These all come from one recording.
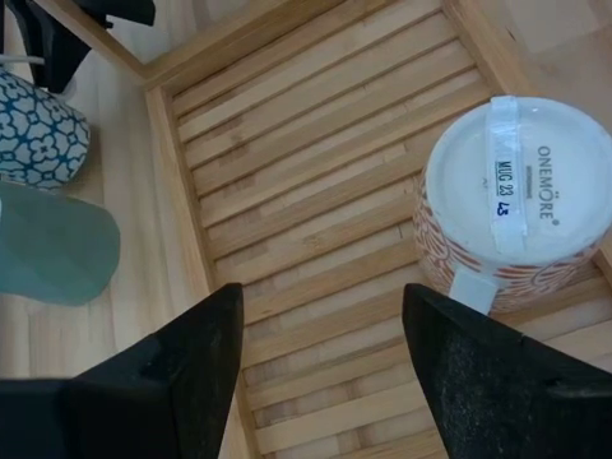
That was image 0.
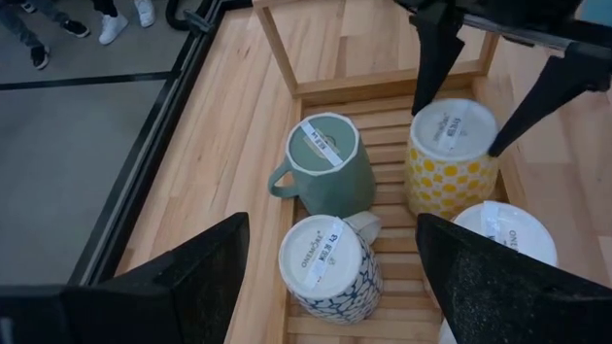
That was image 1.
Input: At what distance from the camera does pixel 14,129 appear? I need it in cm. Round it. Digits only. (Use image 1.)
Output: 218
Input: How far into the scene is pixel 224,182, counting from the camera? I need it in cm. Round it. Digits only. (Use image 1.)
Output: 43
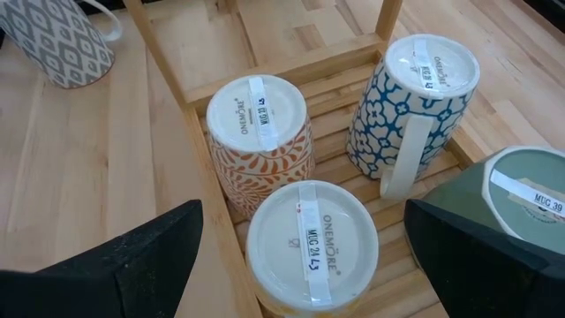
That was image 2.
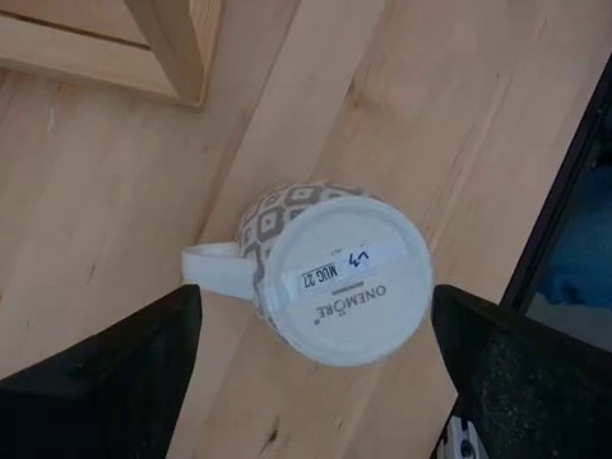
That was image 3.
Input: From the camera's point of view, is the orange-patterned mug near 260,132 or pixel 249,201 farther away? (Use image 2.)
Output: pixel 249,201
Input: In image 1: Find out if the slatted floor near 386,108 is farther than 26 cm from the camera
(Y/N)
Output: Y
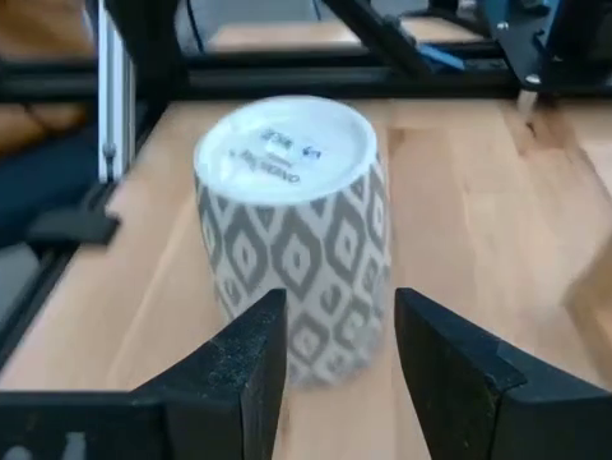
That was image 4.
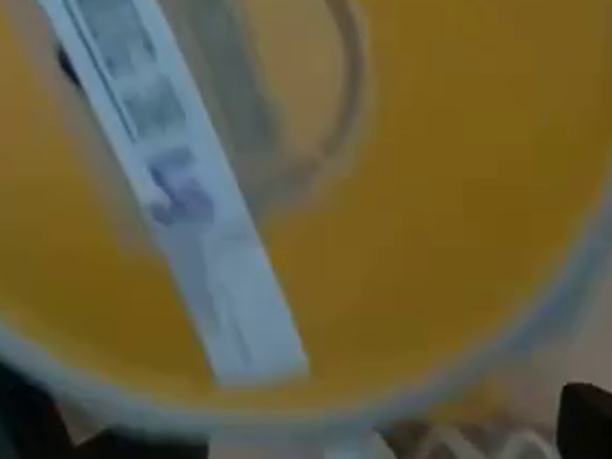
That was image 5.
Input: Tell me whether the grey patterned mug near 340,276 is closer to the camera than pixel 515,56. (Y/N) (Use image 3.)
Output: Y
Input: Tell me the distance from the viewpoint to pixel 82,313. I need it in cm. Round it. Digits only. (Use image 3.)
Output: 23
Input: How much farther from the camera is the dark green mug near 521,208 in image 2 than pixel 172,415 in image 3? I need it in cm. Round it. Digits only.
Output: 7
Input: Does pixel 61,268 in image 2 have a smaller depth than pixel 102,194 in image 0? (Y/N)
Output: Y
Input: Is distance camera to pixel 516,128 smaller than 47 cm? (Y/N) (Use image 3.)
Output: Y
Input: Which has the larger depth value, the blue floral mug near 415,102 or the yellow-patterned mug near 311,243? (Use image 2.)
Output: blue floral mug
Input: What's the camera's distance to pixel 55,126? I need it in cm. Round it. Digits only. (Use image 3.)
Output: 22
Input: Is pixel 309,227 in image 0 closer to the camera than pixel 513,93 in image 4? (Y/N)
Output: Y
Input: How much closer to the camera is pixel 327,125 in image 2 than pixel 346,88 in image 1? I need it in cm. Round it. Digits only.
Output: 13
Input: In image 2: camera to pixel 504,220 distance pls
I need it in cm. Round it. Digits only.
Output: 16
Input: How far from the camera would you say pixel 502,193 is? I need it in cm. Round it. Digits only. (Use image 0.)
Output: 16
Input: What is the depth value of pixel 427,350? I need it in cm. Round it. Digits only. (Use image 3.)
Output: 27
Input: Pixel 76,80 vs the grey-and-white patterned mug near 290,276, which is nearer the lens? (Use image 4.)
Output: grey-and-white patterned mug near 290,276
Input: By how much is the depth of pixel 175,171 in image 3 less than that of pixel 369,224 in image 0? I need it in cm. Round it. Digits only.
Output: 4
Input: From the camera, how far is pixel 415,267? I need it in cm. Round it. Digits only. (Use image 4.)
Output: 23
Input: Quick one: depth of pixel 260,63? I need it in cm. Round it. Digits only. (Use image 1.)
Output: 54
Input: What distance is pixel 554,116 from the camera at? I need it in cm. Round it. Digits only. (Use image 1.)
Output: 37
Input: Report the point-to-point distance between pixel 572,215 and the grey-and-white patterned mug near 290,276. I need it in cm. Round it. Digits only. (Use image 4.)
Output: 20
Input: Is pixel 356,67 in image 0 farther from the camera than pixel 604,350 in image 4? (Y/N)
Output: Y
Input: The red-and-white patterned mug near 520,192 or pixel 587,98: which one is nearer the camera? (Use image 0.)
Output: red-and-white patterned mug near 520,192
